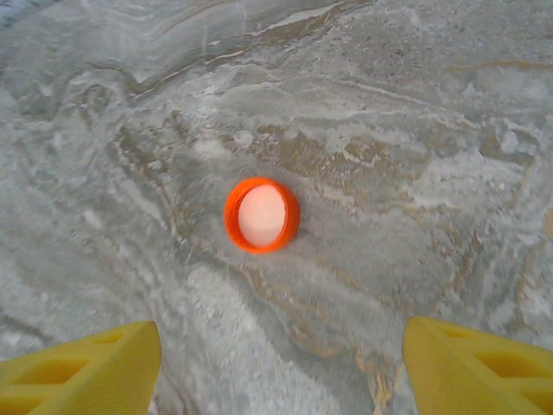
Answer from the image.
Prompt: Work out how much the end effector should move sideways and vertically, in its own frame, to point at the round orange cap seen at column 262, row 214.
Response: 0.011 m to the left, 0.034 m down

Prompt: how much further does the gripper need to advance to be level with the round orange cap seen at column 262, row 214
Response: 0.143 m

